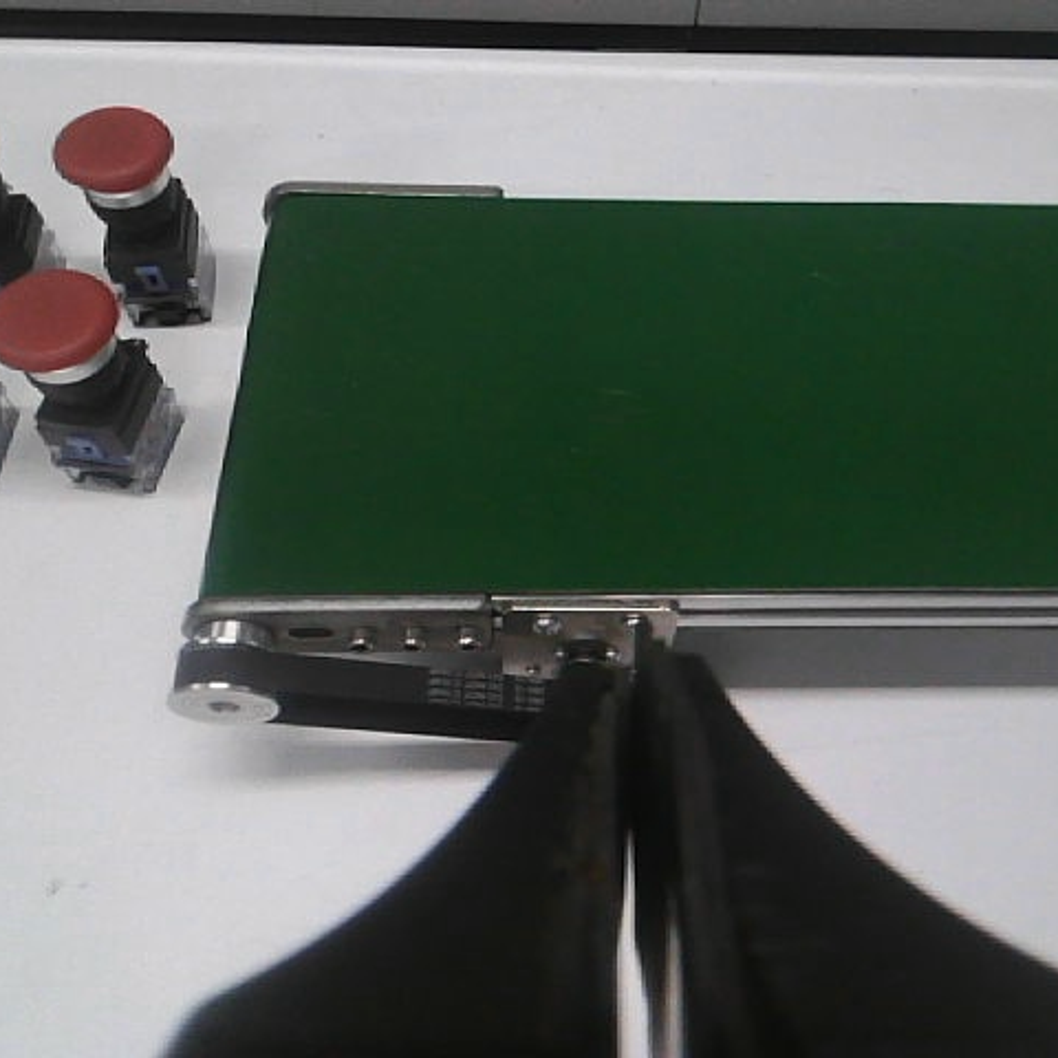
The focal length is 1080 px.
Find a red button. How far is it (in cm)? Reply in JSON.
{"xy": [117, 148], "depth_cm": 36.6}
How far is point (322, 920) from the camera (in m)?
0.313
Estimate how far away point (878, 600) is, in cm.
30.2
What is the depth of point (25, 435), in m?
0.396
